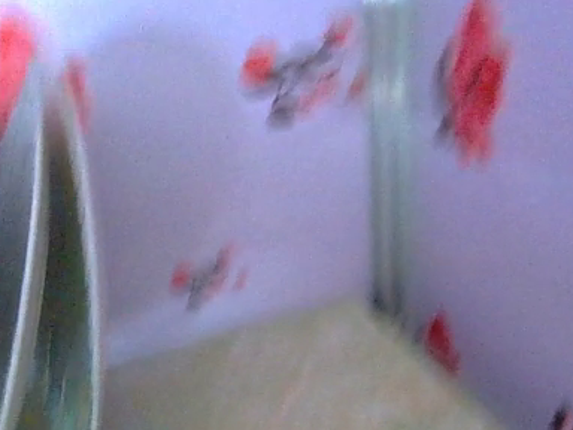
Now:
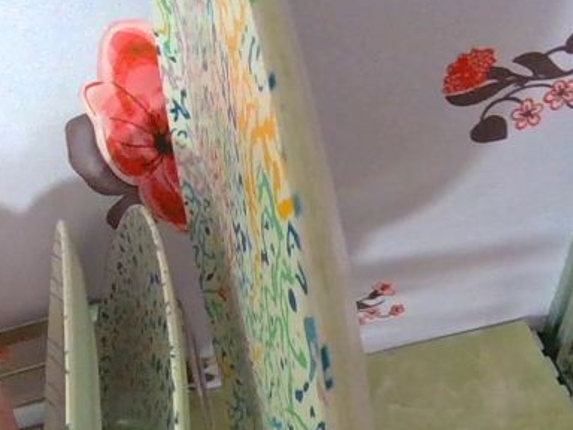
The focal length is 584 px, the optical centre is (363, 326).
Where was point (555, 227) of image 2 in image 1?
[354, 199]
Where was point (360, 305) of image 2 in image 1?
[208, 271]
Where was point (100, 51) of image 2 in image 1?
out of view
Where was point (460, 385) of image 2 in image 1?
[302, 333]
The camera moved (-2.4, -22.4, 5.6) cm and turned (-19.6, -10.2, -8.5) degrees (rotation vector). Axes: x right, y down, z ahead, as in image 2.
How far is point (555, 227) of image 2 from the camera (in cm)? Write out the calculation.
Same point in image 1: (354, 199)
Lens distortion: small
Without the rotation = (354, 199) rotated by (19.6, 10.2, 8.5) degrees = (505, -33)
Disparity in y = -33 − 227 = -260 px
Pixels from centre = -33 − 326 = -359 px
Depth = (focal length × move down − pixels from centre × move ahead) ÷ disparity = (584 × (-22.4) − (-359) × 5.6) ÷ (-260) = (-13081.6 − (-2010.4)) ÷ (-260) = -11071.2 ÷ (-260) = 42.6 cm
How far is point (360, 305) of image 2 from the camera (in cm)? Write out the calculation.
Same point in image 1: (208, 271)
Lens distortion: small
Without the rotation = (208, 271) rotated by (19.6, 10.2, 8.5) degrees = (332, 42)
Disparity in y = 42 − 305 = -263 px
Pixels from centre = 42 − 326 = -284 px
Depth = (focal length × move down − pixels from centre × move ahead) ÷ disparity = (584 × (-22.4) − (-284) × 5.6) ÷ (-263) = (-13081.6 − (-1590.4)) ÷ (-263) = -11491.2 ÷ (-263) = 43.7 cm
